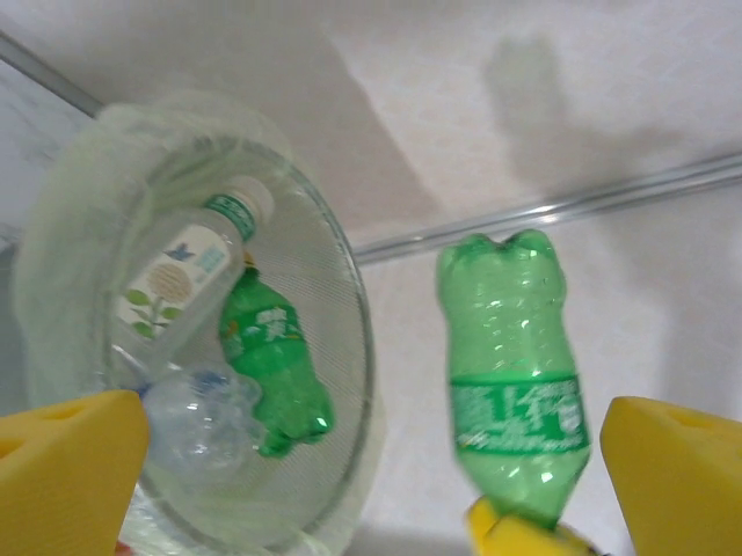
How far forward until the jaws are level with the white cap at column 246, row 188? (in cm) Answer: 25.5 centimeters.
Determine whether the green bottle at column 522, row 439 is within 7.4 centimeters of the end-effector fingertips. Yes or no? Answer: No.
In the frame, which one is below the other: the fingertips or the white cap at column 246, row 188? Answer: The fingertips.
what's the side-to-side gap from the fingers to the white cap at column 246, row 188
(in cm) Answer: Left: 9.7 centimeters.
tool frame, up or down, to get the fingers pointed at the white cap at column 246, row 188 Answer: Down.
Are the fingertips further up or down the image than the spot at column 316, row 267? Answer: Down.
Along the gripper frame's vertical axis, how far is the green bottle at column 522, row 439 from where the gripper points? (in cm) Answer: Down: 7.9 centimeters.
